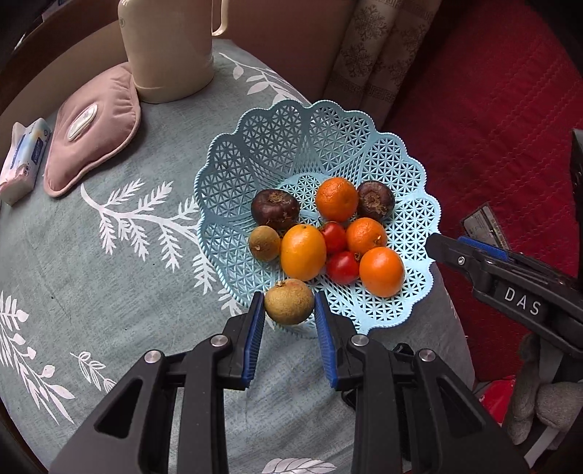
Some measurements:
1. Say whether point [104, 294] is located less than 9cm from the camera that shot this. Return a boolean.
False
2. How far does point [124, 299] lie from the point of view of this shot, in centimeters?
The camera is separated from point [124, 299] by 16.0cm.
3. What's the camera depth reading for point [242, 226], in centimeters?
From the viewpoint of this photo, point [242, 226] is 18.4cm away.
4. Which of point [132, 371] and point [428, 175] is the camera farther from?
Measured from the camera, the farther of point [132, 371] and point [428, 175] is point [428, 175].
